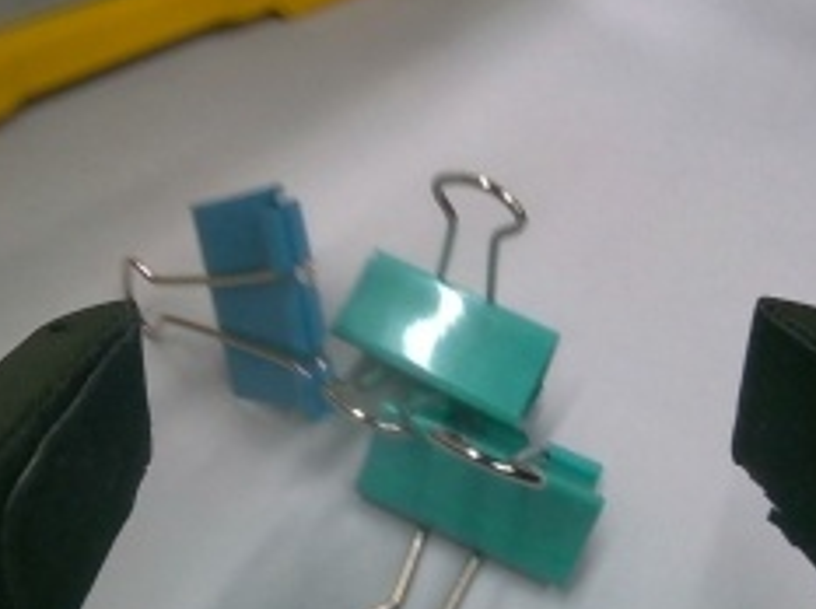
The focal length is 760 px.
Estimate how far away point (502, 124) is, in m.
0.26
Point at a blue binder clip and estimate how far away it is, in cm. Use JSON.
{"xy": [246, 225], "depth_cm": 14.1}
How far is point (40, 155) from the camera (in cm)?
21.5
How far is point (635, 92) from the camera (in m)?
0.28
